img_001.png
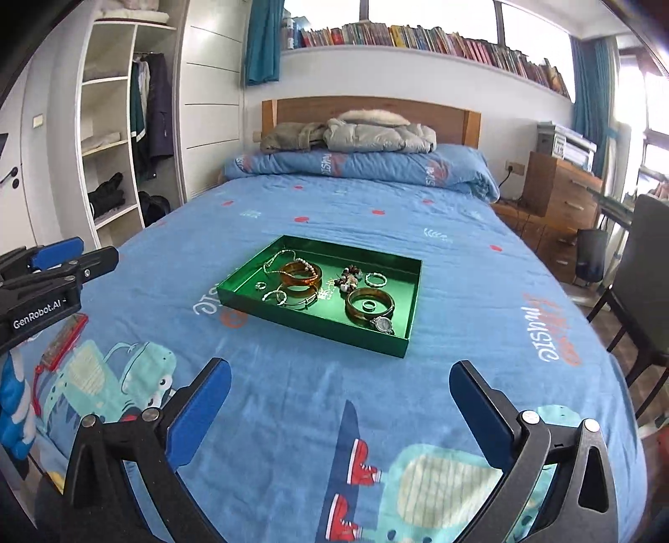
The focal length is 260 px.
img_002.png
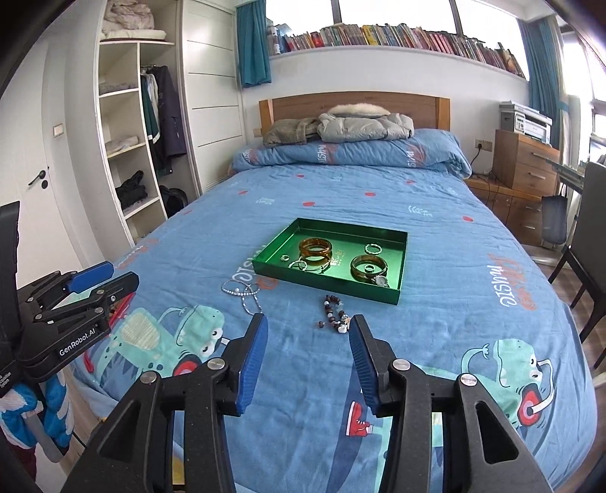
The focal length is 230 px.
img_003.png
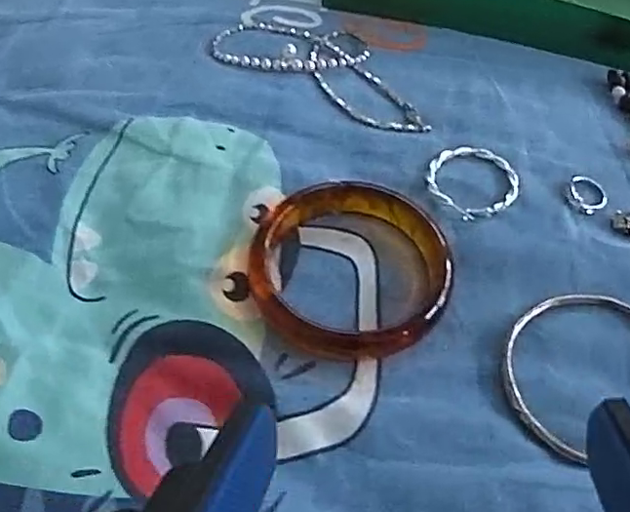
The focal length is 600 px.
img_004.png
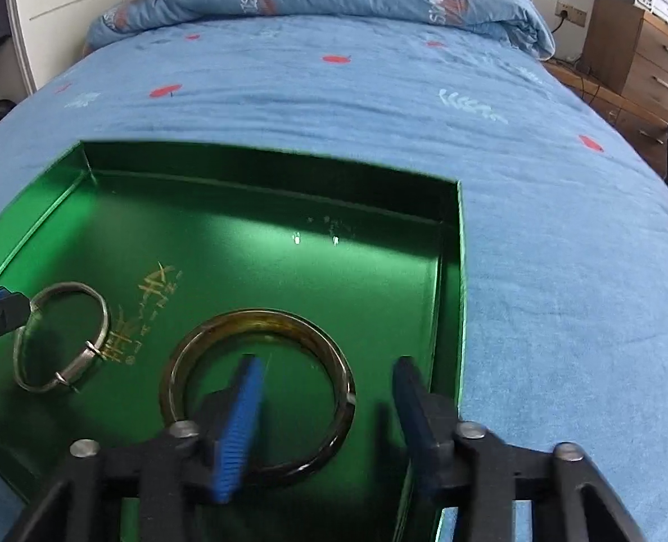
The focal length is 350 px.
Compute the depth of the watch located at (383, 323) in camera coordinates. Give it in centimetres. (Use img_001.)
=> 34.0
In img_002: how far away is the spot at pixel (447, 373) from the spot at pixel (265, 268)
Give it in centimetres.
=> 37.9
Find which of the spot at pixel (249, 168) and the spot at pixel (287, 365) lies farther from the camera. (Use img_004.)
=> spot at pixel (249, 168)
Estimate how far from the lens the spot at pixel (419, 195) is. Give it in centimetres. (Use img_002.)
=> 85.1
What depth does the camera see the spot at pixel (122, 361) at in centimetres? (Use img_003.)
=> 20.5
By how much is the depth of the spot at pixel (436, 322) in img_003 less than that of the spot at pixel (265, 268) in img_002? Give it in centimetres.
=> 25.8
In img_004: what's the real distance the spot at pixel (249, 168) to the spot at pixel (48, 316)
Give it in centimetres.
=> 15.4
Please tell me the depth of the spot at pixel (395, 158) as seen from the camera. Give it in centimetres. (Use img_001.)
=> 118.9
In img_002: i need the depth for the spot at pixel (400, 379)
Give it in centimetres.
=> 7.2
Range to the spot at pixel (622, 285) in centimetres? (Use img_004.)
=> 18.2
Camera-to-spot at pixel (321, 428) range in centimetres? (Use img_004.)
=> 12.4
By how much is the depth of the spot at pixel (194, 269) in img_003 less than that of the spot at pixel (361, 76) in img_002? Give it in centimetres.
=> 114.2
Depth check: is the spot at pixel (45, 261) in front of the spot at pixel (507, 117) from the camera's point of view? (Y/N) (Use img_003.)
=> Y.
